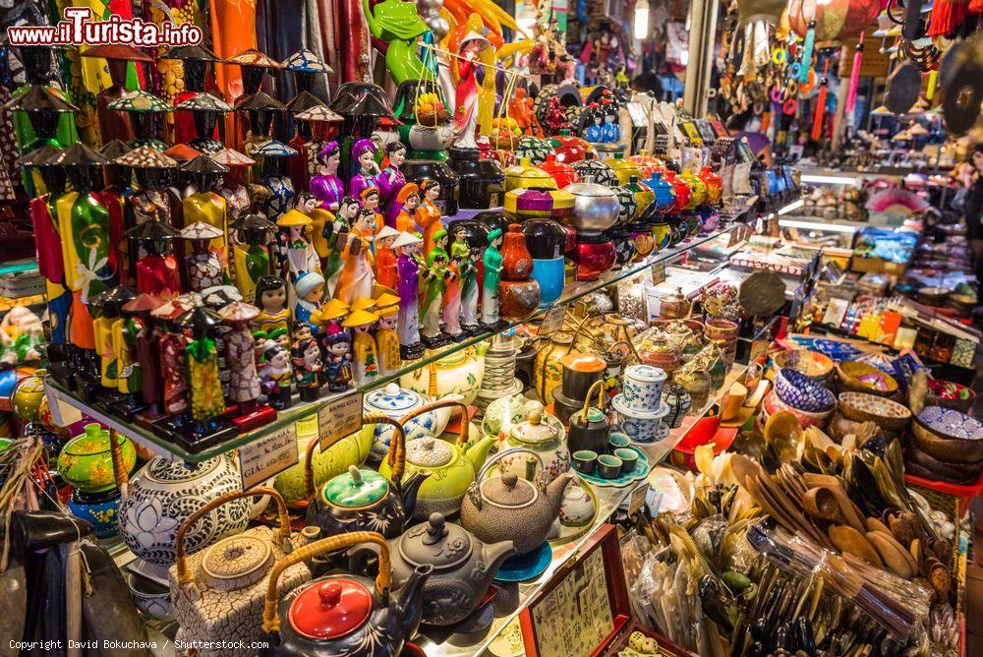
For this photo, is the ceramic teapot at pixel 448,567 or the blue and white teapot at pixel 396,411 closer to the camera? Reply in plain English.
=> The nearer one is the ceramic teapot.
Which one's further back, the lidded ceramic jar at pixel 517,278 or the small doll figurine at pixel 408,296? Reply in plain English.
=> I think the lidded ceramic jar.
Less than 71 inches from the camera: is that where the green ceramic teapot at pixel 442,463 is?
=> yep
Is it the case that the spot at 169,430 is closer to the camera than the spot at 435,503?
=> yep
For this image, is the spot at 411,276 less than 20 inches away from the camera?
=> nope
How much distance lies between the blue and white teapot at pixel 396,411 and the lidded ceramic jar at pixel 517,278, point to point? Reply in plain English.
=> Best guess: 10.0 inches.
